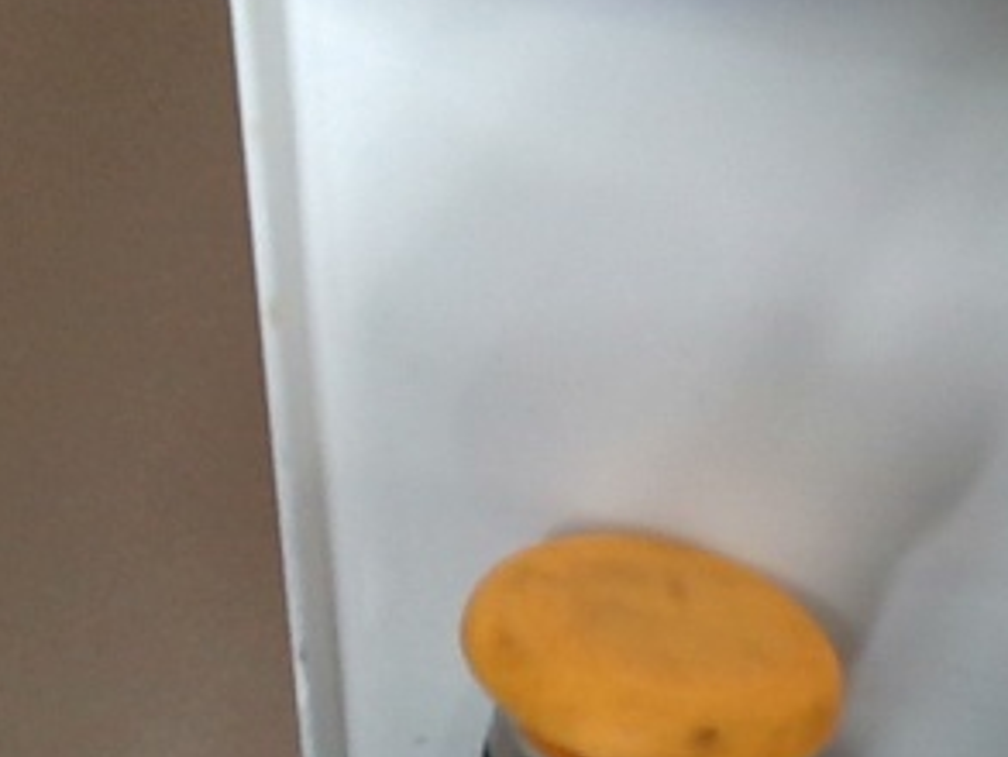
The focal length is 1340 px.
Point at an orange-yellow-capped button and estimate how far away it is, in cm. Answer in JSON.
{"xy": [651, 662], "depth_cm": 15.9}
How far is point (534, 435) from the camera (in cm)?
17.5
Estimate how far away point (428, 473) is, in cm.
17.9
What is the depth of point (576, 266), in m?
0.165
